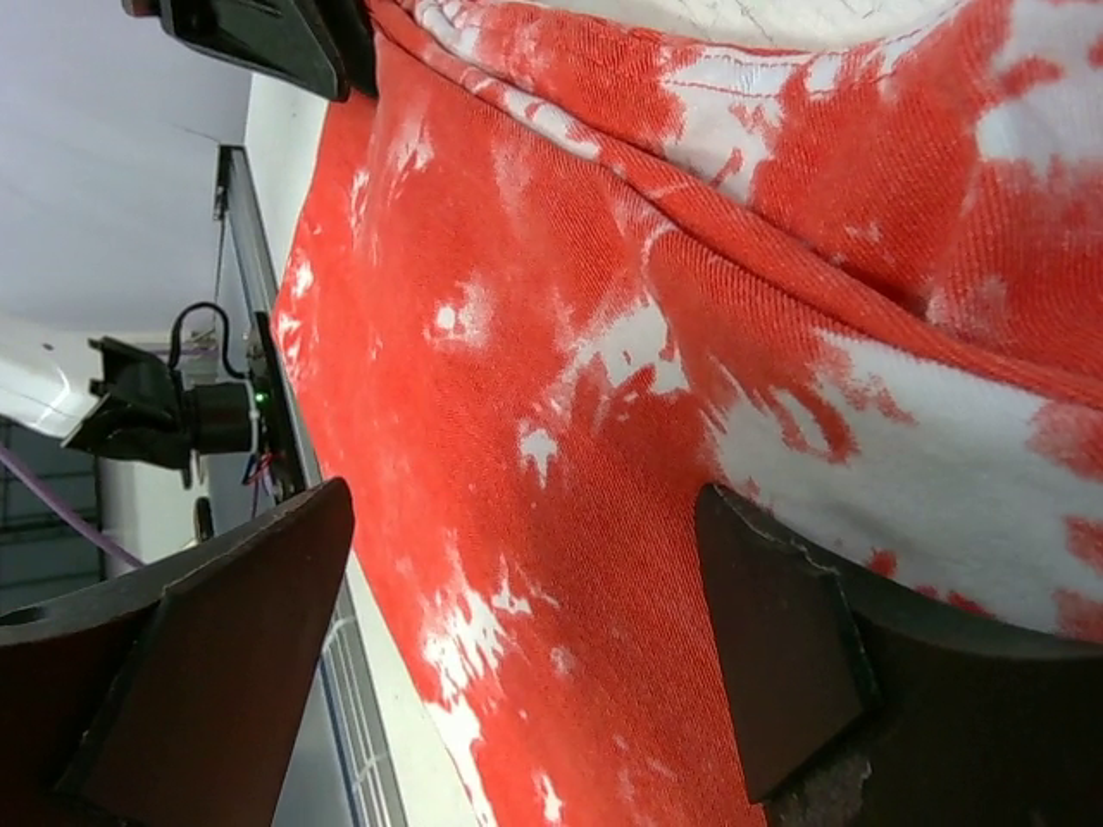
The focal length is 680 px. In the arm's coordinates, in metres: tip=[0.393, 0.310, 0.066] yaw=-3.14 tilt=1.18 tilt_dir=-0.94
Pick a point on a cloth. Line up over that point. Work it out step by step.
Cloth: pixel (614, 267)
Where the gripper would land: (618, 489)
Error right in the picture ≈ 0.001 m
Error up in the picture ≈ 0.053 m
Picture right, in the arm's axes = (cos(yaw), sin(yaw)) = (cos(-3.14), sin(-3.14)) = (-1.000, -0.002)
Picture up, in the arm's axes = (-sin(yaw), cos(yaw)) = (0.002, -1.000)
Move = error right · picture right + error up · picture up = 0.001 · (-1.000, -0.002) + 0.053 · (0.002, -1.000) = (-0.001, -0.053) m
New position = tip + move = (0.393, 0.310) + (-0.001, -0.053) = (0.392, 0.257) m
Length of the move = √((-0.001)² + (-0.053)²) = 0.053 m
Already lined up (within 0.02 m)? 0.053 ≥ 0.02, so no
